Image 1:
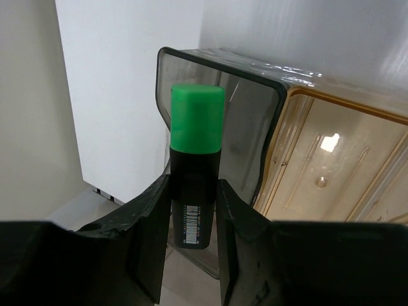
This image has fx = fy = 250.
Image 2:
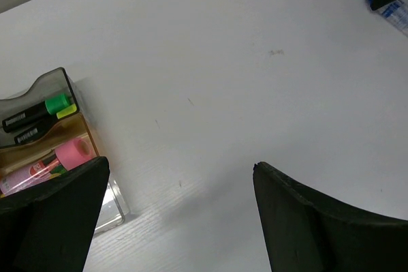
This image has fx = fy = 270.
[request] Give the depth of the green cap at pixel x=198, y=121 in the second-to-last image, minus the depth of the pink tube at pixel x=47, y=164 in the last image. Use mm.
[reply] -252 millimetres
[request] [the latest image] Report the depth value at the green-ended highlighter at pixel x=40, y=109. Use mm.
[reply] approximately 413 millimetres
